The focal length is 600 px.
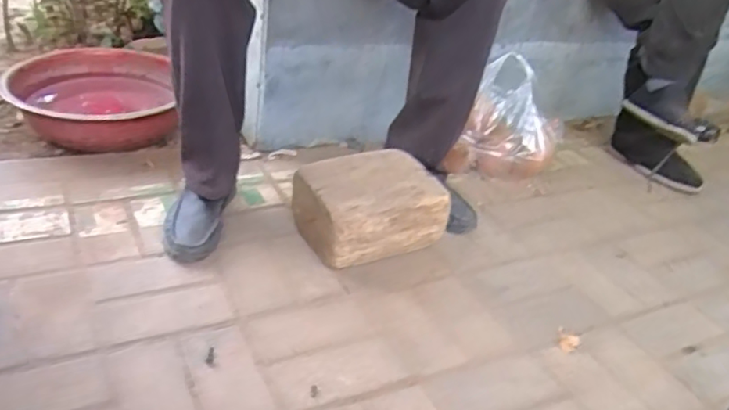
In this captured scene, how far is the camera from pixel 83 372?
78.6cm

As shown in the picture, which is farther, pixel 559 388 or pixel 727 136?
pixel 727 136

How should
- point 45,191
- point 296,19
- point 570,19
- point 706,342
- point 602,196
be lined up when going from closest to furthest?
point 706,342 → point 45,191 → point 296,19 → point 602,196 → point 570,19

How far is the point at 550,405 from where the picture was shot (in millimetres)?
835

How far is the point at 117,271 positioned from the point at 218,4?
451 millimetres

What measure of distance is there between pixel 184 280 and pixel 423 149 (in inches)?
19.94

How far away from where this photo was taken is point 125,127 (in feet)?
4.024

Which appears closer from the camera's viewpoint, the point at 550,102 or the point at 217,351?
the point at 217,351

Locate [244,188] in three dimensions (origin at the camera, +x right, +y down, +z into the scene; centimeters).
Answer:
(-24.4, -3.3, 122.2)

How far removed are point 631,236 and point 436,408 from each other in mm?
682

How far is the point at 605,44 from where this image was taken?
5.775 feet

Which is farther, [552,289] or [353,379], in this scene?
[552,289]

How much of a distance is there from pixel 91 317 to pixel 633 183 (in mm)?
1230

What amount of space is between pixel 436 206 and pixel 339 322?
276 millimetres

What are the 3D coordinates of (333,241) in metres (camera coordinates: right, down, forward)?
(-0.051, 0.060, 0.986)

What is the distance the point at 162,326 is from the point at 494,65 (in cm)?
94.8

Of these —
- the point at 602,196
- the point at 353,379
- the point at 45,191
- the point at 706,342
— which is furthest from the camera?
the point at 602,196

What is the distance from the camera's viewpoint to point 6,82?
1355mm

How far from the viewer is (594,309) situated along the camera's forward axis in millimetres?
1040

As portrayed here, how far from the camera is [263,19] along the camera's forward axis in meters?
1.211

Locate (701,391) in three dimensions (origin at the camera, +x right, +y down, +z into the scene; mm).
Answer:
(509, 282, 910)

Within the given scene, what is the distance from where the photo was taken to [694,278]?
115.8cm

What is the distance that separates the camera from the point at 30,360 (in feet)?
2.593
